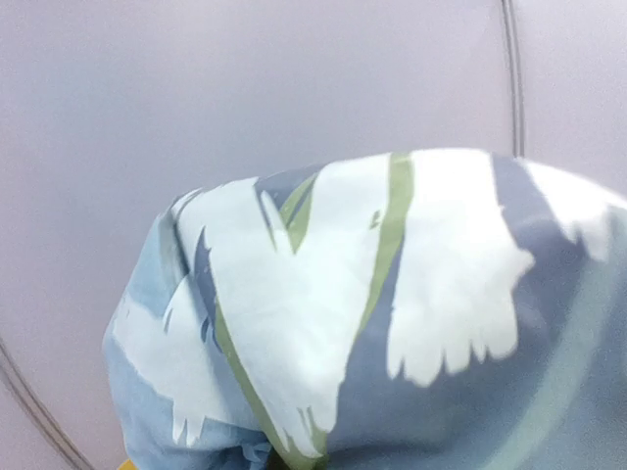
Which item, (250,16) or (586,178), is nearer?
(250,16)

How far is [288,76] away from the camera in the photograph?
1.521 ft

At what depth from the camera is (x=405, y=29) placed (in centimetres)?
51.9

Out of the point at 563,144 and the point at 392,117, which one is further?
the point at 563,144

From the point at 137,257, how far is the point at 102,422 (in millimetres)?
356

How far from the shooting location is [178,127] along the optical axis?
0.420 meters

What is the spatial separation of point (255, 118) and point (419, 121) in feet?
1.046

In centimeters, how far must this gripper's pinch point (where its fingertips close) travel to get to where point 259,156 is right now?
44.0

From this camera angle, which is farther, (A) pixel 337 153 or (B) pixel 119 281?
(A) pixel 337 153

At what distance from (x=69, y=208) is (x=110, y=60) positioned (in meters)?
0.216

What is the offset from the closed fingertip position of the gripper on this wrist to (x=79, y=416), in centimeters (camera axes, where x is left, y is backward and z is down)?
(45.5, -35.8, 27.8)

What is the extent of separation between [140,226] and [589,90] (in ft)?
3.063

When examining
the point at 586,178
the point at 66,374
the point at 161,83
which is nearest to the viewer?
the point at 161,83

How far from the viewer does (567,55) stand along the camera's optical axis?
0.537 m

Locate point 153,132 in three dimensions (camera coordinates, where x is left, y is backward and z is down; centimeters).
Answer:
(23.3, -40.6, -15.2)

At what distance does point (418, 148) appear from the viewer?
605 mm

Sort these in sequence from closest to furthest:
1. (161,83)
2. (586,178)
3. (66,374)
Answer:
(161,83), (66,374), (586,178)

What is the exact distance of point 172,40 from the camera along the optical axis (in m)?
0.376

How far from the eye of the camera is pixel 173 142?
0.423 metres

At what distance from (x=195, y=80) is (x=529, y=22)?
2.609 feet

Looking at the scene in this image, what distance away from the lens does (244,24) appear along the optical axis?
41.1 cm

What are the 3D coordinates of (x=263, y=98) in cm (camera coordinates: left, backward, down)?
(8.5, -45.9, -21.4)

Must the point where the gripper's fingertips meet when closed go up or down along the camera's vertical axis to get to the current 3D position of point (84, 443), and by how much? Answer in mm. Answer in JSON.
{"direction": "down", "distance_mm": 354}

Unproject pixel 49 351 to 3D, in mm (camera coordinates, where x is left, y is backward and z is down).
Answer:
(452, -405, 183)

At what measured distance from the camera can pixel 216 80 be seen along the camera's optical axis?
16.62 inches

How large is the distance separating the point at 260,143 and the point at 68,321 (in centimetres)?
42.1

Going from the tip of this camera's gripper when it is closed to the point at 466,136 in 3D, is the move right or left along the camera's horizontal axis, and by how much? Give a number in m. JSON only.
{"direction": "right", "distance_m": 0.323}
